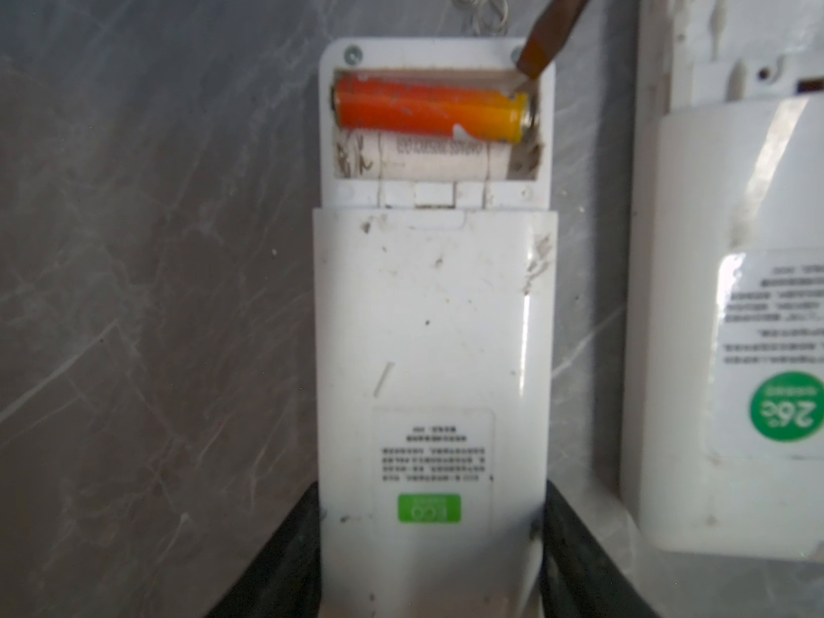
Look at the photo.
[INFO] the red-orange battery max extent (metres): 0.044
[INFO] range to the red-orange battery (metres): 0.075
